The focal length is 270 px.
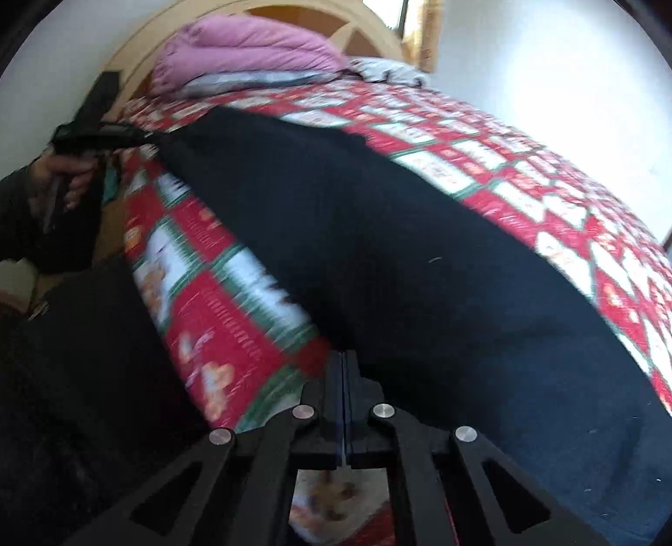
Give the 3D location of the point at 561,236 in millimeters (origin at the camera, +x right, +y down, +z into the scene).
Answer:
(271, -49, 233)

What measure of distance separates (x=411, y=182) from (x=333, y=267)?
107mm

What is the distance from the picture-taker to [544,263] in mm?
154

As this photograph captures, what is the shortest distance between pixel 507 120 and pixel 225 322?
2470 mm

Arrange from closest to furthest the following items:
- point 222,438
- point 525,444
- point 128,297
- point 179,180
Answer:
point 222,438 → point 525,444 → point 128,297 → point 179,180

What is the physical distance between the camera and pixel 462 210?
185 millimetres

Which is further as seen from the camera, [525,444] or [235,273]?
[235,273]

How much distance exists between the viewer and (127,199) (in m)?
0.250

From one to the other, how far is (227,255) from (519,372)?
0.631 ft

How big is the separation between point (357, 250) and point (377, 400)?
0.095m

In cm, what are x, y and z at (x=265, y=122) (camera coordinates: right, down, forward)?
(-8.0, -17.1, 26.0)

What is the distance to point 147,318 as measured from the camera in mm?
159

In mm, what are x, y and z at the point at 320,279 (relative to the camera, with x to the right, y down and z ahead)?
(-8, 4, 147)

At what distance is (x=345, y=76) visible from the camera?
88.5 cm

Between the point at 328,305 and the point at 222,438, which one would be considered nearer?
the point at 222,438

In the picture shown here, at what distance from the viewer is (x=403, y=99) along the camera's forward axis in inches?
25.08

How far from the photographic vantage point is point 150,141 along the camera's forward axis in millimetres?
261

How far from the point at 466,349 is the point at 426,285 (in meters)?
0.042

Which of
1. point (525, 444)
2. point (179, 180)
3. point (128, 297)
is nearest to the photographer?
point (525, 444)

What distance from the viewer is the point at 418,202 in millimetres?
185

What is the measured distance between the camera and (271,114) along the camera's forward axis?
35.2 centimetres

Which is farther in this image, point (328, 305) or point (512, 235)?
point (512, 235)
